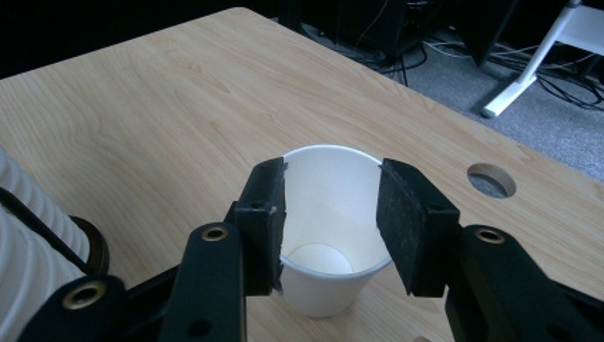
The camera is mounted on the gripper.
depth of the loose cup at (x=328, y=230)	10 inches
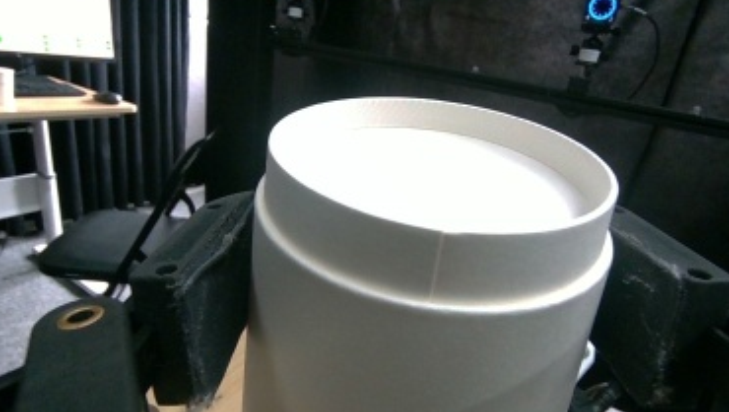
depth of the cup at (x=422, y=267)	2 inches
